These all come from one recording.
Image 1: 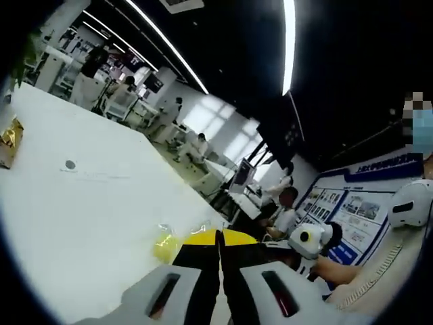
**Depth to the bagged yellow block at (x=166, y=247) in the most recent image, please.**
29cm.

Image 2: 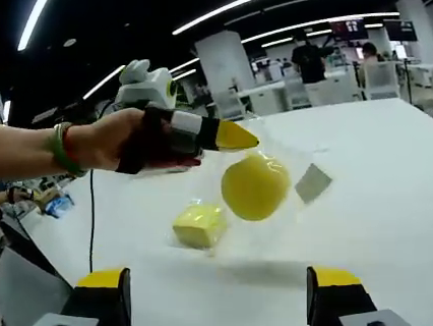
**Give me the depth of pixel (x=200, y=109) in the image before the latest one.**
540cm.

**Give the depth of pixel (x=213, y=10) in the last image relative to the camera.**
342cm.

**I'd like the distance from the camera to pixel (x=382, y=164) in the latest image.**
38cm.

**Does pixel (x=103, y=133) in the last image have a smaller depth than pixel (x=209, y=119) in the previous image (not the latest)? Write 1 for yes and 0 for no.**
1

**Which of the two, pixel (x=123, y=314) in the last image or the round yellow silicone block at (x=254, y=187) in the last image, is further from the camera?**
The round yellow silicone block at (x=254, y=187) in the last image.

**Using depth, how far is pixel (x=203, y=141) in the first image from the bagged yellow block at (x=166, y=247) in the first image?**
380cm.

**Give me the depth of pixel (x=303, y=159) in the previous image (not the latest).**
411cm.

